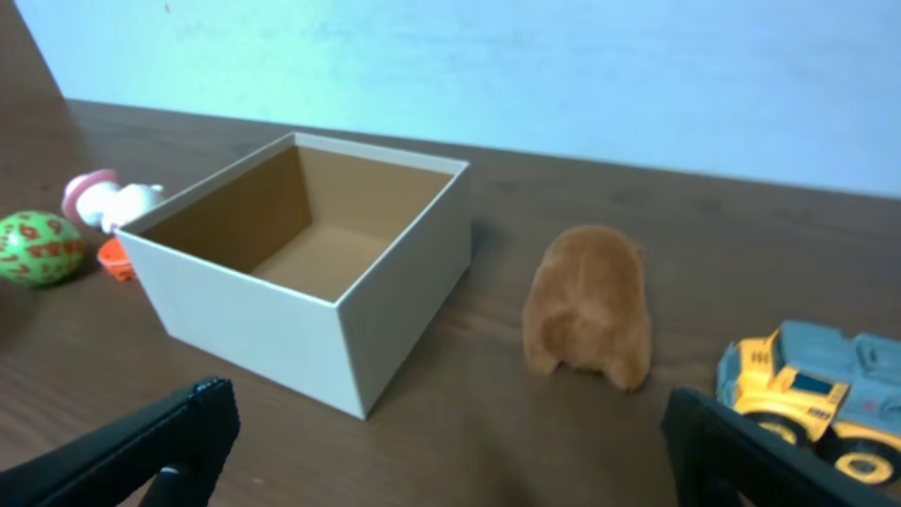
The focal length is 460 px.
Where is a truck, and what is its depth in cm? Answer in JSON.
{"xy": [808, 380], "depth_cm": 24.3}
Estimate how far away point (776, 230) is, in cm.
46.0
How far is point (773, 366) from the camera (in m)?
0.260
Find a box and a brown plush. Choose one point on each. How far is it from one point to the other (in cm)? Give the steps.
Box: at (299, 258), depth ~ 43.6 cm
Brown plush: at (586, 321), depth ~ 28.7 cm
Offset across the image ~ 23.2 cm
Depth offset = 43.6 - 28.7 = 14.9 cm
Total distance = sqrt(offset across the image**2 + depth offset**2) = sqrt(23.2**2 + 14.9**2) = 27.6 cm
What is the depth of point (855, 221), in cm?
46.8
